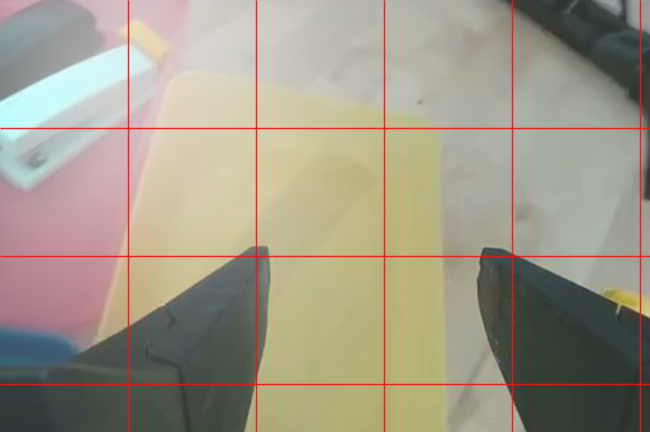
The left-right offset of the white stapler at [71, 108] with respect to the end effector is 171 millimeters left.
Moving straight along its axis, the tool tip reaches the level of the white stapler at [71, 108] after 199 millimeters.
